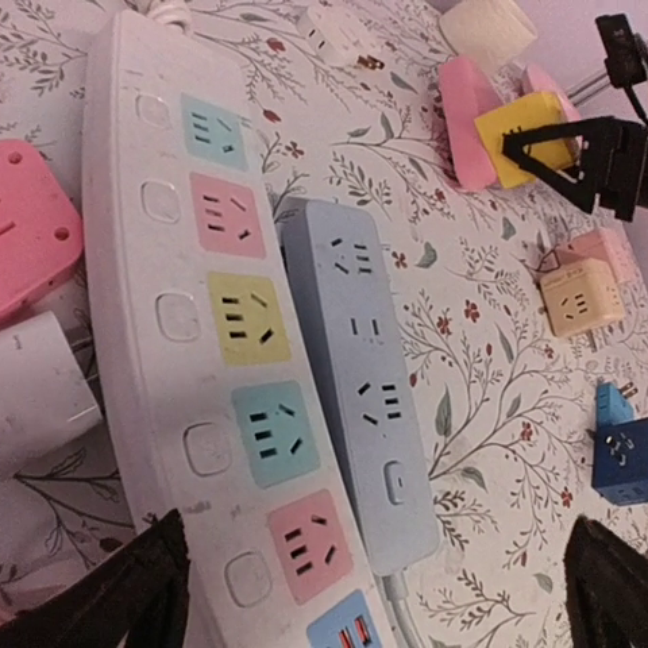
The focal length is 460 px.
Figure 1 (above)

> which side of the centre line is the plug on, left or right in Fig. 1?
left
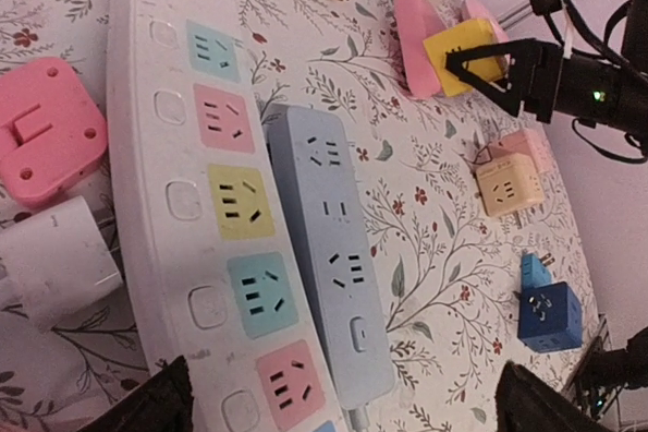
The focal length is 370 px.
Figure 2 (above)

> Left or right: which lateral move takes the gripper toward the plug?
left
